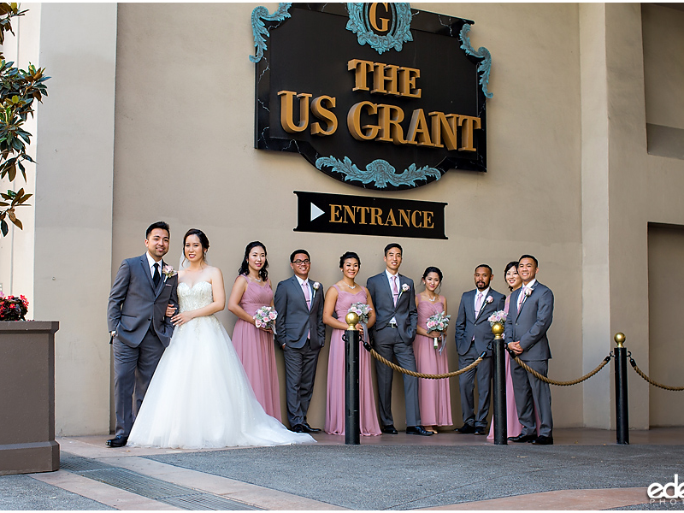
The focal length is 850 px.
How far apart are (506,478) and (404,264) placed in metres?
4.81

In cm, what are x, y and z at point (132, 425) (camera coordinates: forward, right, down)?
(748, -186, 149)

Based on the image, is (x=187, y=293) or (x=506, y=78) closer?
(x=187, y=293)

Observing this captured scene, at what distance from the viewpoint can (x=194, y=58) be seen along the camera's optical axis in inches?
361

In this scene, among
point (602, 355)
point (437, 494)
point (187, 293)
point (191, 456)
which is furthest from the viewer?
point (602, 355)

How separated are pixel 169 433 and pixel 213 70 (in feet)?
13.6

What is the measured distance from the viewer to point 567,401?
11.0m

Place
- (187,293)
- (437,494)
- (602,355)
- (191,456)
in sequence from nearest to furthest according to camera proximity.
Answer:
1. (437,494)
2. (191,456)
3. (187,293)
4. (602,355)

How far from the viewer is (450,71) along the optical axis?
10604mm

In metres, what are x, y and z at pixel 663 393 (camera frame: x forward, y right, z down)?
(11.64, 4.41, 1.89)

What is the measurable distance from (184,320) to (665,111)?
7.83 m

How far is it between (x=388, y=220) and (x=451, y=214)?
900 mm

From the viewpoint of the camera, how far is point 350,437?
24.9 ft

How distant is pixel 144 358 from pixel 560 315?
18.8 feet

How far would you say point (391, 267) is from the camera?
31.3 feet

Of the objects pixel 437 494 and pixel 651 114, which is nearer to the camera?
pixel 437 494

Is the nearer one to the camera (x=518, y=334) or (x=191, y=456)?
(x=191, y=456)

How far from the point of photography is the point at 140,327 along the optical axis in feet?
24.6

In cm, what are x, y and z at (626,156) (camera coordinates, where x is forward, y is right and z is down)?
(1112, 373, -132)

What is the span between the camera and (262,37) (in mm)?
9490

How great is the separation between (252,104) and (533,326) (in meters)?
3.89

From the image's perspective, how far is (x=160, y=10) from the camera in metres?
9.07

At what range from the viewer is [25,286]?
27.7ft
